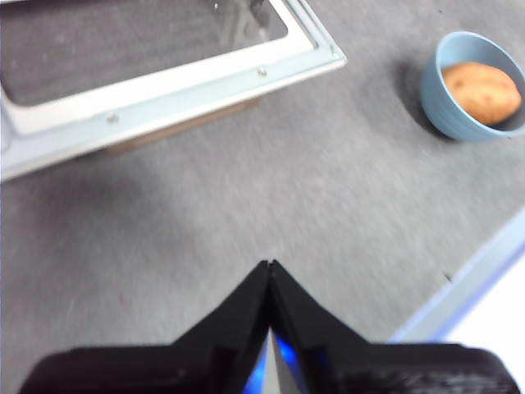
Q1. Tell me the end-effector-frame translation to the potato. Answer in inches.
A1. right: 8.3, up: 1.5 and forward: 10.7

Q2. Find the gripper displacement, left-right and up-down in the camera view, that aligns it with the blue bowl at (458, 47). Answer in inches.
A2. right: 7.9 and up: 3.2

Q3. How far in front of the tool tip does the blue bowl sit along the approach axis, ignoring sideways offset (inches)? Leave out the unit.
A3. 12.9

